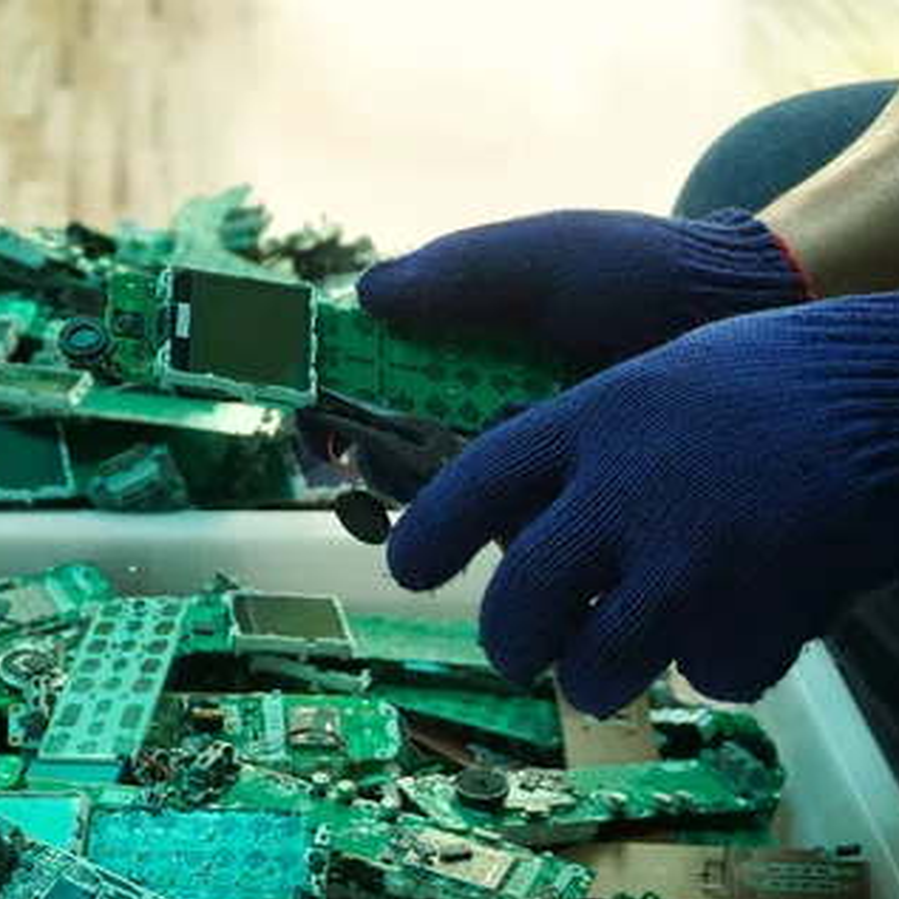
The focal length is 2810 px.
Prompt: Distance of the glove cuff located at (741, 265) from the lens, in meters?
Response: ~1.174m

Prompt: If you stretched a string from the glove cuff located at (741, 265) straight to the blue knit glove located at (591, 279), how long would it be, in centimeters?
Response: ~7.2cm

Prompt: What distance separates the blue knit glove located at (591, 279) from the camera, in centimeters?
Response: ~114.8cm

